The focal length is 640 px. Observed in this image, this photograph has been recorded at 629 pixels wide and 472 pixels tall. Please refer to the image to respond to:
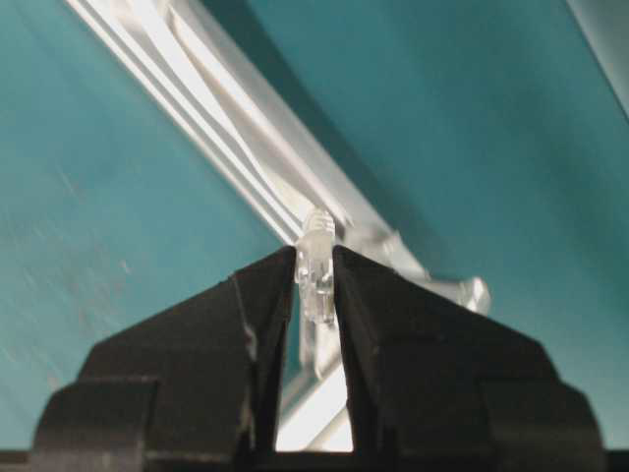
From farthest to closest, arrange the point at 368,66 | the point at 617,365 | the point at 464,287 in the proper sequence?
the point at 617,365, the point at 368,66, the point at 464,287

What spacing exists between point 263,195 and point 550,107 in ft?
0.53

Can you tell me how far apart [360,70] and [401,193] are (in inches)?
2.21

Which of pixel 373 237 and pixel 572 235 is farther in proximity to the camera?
pixel 572 235

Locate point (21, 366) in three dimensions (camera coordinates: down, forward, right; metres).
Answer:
(0.043, 0.228, -0.103)

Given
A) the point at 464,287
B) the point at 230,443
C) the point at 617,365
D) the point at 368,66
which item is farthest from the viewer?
the point at 617,365

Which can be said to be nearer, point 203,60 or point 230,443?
point 230,443

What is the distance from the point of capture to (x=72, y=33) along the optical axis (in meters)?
0.23

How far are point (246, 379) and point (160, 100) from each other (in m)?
0.18

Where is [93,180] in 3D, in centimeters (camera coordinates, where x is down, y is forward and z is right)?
(-2.4, 23.6, -8.0)

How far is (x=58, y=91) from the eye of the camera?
233 mm

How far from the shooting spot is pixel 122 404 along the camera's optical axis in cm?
7.1

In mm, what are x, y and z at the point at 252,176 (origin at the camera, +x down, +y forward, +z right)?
(-26, 237, -22)

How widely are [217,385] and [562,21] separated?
1.006 ft

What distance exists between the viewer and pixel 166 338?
0.09 m

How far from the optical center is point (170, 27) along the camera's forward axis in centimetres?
22.0

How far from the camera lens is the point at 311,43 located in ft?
0.88

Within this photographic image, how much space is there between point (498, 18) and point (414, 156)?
8.3 cm

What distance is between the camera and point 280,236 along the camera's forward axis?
25.1 centimetres

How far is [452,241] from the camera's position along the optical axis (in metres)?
0.29

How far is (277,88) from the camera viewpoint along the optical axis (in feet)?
0.86

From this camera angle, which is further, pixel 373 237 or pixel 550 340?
pixel 550 340

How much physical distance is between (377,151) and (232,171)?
7.1 centimetres
